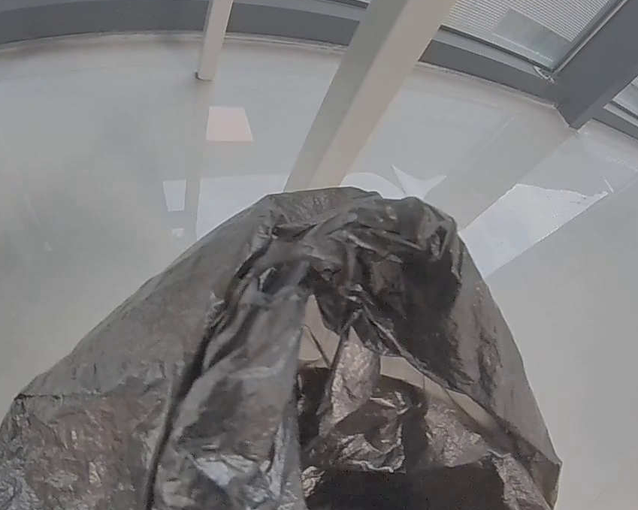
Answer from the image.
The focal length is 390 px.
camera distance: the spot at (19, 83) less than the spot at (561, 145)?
yes
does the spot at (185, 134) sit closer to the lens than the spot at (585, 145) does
yes
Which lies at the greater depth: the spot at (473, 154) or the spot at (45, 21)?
spot at (473, 154)
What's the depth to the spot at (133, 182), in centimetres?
43.1
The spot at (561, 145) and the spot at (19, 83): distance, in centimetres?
113.5
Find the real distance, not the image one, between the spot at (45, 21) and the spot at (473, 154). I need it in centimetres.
74.8
